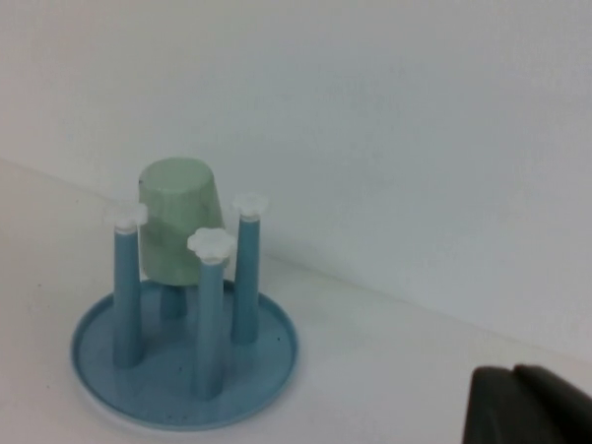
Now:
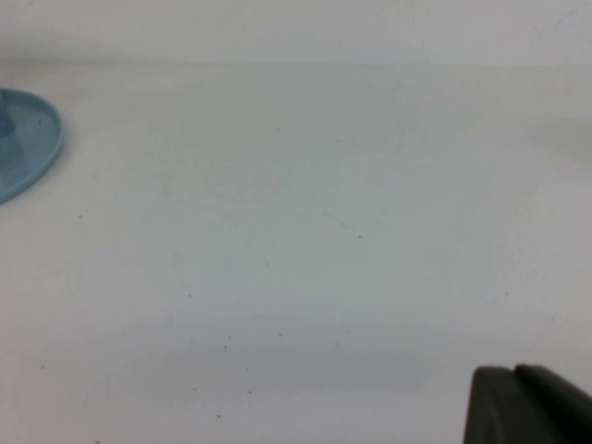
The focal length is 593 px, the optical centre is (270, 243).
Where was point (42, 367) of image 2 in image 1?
out of view
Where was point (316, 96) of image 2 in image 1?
hidden
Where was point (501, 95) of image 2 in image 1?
out of view
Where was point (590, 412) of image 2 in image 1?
on the gripper
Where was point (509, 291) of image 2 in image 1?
out of view
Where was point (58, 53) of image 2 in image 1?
[309, 260]
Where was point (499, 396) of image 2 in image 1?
on the gripper
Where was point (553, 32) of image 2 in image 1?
out of view
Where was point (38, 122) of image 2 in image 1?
[278, 338]
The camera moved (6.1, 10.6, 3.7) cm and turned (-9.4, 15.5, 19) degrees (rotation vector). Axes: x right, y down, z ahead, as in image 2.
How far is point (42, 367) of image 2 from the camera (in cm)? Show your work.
In image 1: out of view, so can't triangulate
Depth by eye ≈ 28.9 cm
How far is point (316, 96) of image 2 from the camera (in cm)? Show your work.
In image 1: hidden, so can't triangulate
Depth by eye ≈ 47.8 cm
